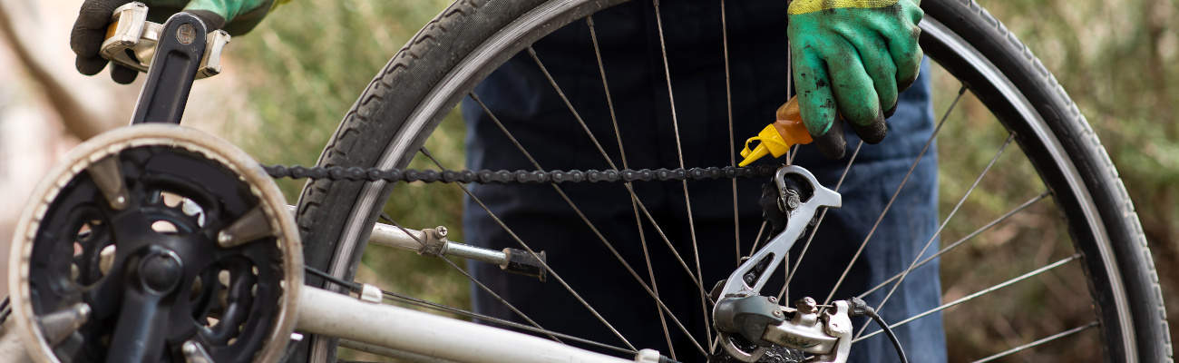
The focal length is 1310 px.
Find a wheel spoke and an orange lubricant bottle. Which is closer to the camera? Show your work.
Wheel spoke: at (608, 161), depth ≈ 110.0 cm
Orange lubricant bottle: at (778, 134), depth ≈ 96.3 cm
Comparison: 96.3 < 110.0
Closer to the camera: orange lubricant bottle
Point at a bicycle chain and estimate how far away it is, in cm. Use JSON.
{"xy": [517, 176], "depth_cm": 94.2}
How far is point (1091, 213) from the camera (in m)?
1.13
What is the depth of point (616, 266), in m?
1.28
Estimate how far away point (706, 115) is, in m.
1.18
